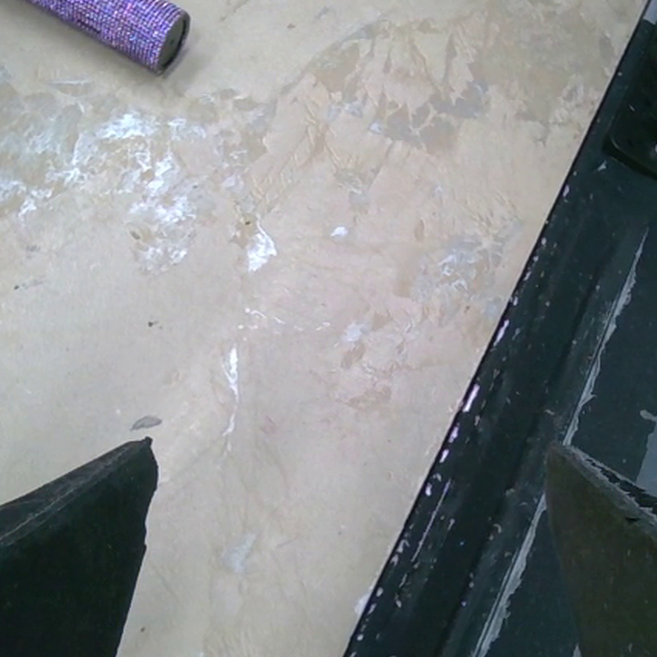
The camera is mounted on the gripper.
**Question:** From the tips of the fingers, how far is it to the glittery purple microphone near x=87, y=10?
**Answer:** Looks like 0.323 m.

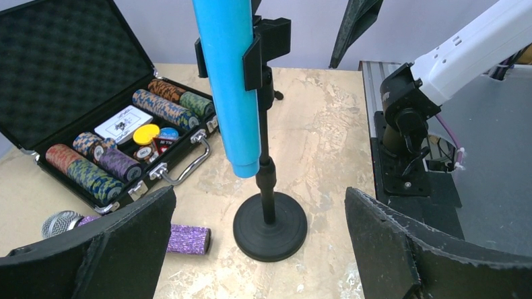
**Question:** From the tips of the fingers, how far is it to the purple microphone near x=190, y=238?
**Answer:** Looks like 0.282 m.

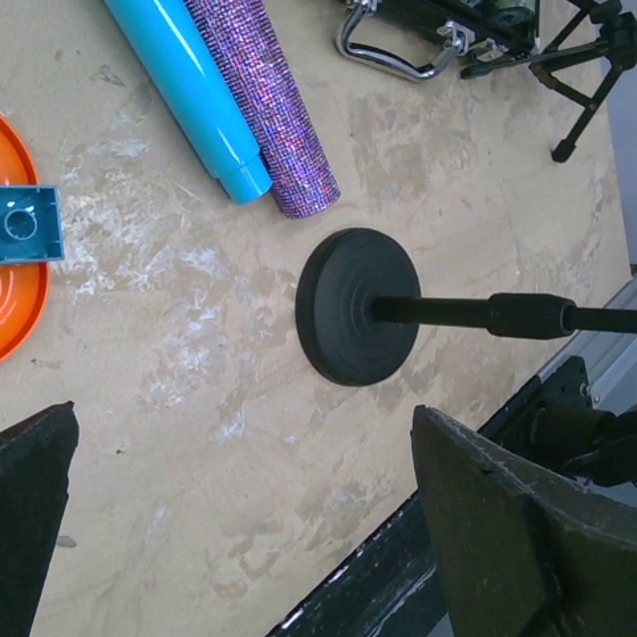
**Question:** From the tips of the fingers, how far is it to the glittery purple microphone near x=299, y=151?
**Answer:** Looks like 0.212 m.

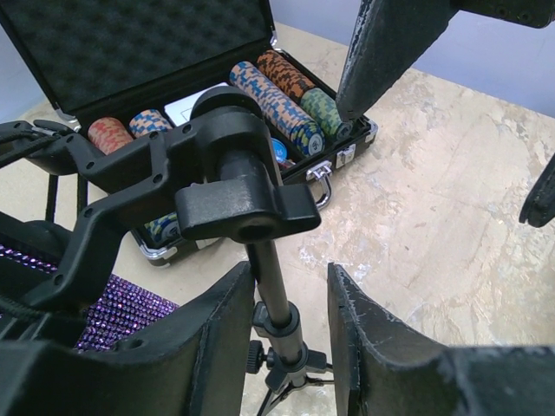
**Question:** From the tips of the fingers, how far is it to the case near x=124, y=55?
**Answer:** Looks like 0.418 m.

